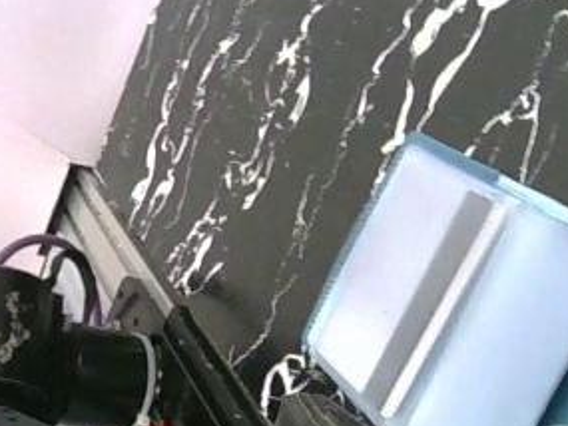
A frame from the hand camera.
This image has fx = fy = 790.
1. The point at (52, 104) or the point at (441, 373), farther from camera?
The point at (52, 104).
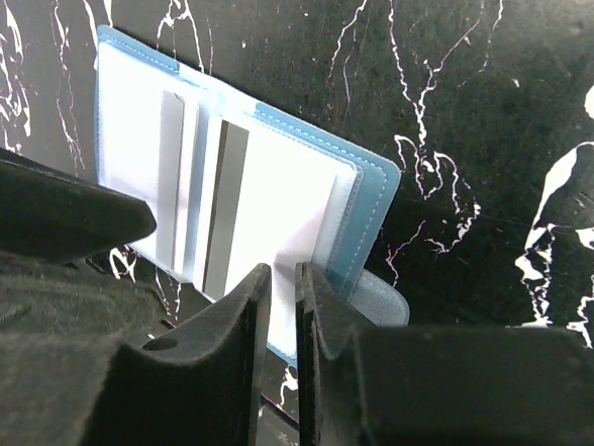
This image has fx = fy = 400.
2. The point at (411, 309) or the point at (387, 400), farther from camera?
The point at (411, 309).
